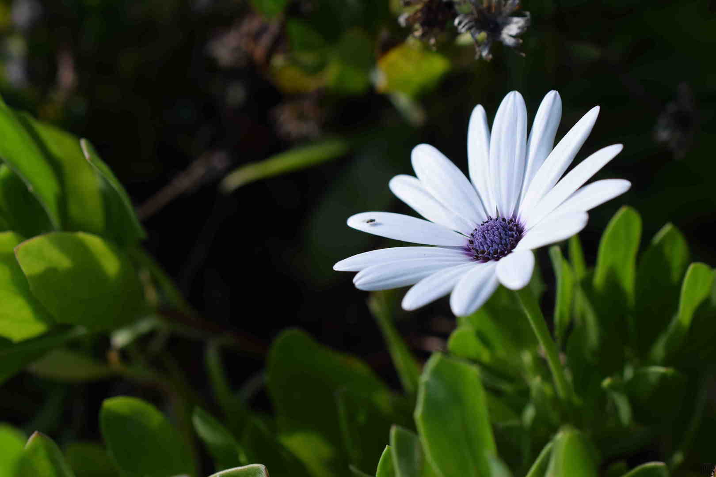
Query: Measure longest side of the white petal at (x=394, y=257). In millimetres, please. Just the number.
Result: 27
Query: I'd like to know the width of the green leaf at (x=82, y=279). In millimetres, please. Just the number.
Result: 23
Query: What does the flower disc floret at (x=495, y=238) measure across? In millimetres, please. Just the number.
Result: 12
Query: What length does the white daisy flower at (x=486, y=209) have? In millimetres, please. Just the number.
Result: 62
Query: What's the as-the-crow-flies distance from the white petal at (x=394, y=257) to the green stem at (x=545, y=342)? In millimetres, please. Just the number.
Result: 36
